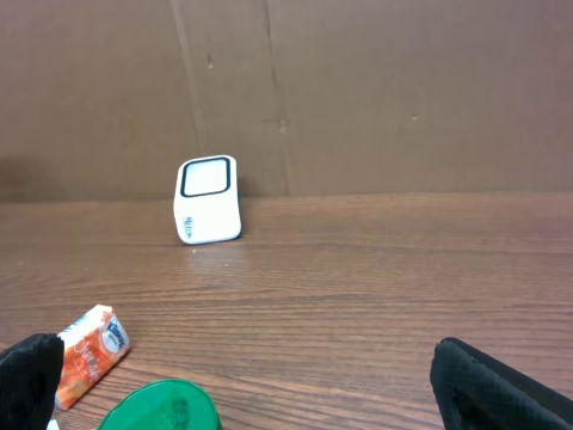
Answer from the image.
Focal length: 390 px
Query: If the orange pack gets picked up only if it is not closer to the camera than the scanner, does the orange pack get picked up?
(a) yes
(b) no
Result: (b) no
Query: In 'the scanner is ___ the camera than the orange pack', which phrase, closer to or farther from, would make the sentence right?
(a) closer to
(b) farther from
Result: (b) farther from
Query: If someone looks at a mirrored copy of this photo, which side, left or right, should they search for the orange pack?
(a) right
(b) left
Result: (a) right
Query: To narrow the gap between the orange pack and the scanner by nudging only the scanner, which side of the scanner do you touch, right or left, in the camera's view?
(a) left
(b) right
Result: (b) right
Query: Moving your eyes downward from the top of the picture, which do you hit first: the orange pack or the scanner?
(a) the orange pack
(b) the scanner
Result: (b) the scanner
